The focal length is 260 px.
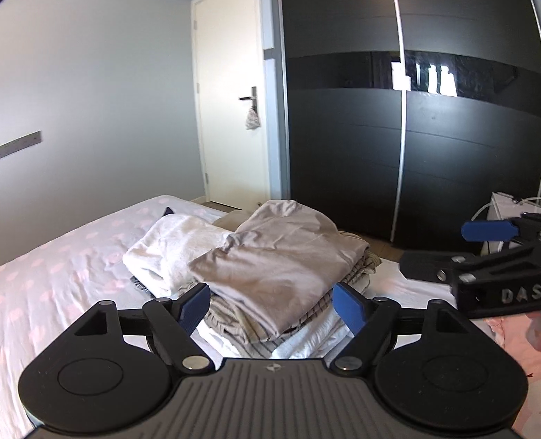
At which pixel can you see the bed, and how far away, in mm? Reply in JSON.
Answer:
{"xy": [63, 264], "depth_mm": 732}

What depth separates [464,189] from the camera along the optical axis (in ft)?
4.102

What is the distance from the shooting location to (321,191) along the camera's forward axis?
210.3cm

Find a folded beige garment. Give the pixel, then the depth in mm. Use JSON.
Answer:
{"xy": [285, 261], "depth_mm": 352}

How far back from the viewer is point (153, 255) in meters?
0.552

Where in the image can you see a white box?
(501, 208)

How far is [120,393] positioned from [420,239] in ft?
6.214

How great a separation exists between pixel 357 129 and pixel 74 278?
5.953ft

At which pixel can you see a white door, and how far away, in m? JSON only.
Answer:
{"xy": [233, 114], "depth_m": 2.294}

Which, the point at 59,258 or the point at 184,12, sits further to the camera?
the point at 184,12

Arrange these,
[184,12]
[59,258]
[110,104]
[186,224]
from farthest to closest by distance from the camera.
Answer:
[184,12], [110,104], [59,258], [186,224]

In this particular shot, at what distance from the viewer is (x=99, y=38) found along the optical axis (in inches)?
51.44

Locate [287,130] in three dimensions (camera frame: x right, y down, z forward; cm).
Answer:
(14.5, -77.1, 215.1)

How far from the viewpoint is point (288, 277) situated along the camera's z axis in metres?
0.330

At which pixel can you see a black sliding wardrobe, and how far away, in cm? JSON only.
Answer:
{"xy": [411, 132], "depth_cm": 139.2}

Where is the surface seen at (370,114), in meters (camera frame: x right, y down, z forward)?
(0.676, -0.709, 1.554)

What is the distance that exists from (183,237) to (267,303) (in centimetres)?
38.0

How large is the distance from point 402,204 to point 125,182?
215.1cm

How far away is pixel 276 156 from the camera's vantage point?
7.410 feet

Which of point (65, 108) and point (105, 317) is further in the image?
point (65, 108)

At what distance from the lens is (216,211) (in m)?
1.145

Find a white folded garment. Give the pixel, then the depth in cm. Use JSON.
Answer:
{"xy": [171, 243], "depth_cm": 58.0}

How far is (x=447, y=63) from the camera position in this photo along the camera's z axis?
1032mm
